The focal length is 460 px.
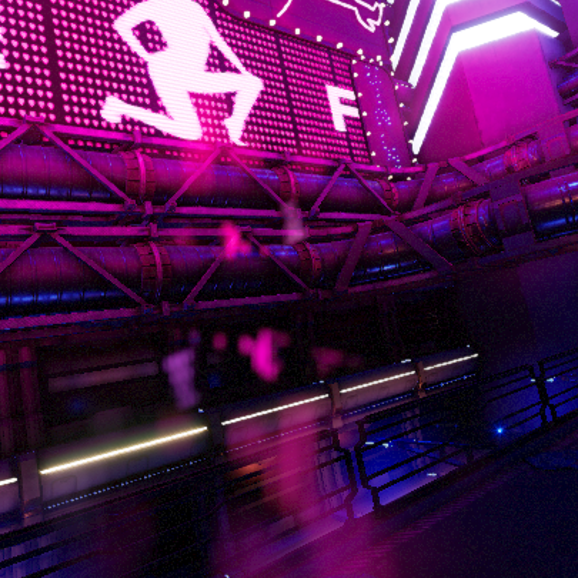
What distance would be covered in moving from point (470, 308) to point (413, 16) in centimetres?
1572

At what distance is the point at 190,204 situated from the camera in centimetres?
1284

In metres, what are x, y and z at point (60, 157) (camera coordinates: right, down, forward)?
(-5.43, -3.10, 10.32)

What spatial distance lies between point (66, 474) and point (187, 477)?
318 inches

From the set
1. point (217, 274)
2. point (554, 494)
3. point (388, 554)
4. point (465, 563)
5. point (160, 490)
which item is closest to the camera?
point (160, 490)

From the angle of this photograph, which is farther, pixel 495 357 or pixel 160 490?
pixel 495 357

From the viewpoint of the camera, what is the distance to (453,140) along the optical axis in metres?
23.2

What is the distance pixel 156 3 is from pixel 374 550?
53.5 feet

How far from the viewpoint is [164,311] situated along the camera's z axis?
34.5ft

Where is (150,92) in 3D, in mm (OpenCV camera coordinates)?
(-4321, -6075, 13742)

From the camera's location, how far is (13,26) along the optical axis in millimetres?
11514

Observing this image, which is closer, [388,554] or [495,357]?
[388,554]

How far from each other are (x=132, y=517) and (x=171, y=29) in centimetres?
1529

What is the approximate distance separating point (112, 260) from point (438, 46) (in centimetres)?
2084

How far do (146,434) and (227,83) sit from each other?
1184cm

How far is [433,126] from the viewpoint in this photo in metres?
24.0

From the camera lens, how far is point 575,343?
20723 mm

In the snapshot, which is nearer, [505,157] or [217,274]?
[217,274]

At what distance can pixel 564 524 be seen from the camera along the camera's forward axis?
552 cm

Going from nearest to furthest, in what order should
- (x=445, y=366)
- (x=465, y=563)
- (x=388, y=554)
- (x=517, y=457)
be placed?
(x=465, y=563)
(x=388, y=554)
(x=517, y=457)
(x=445, y=366)

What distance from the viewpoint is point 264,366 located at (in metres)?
16.6

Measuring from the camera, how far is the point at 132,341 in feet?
45.1

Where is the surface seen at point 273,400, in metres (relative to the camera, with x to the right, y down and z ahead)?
(-0.59, 3.69, 15.13)
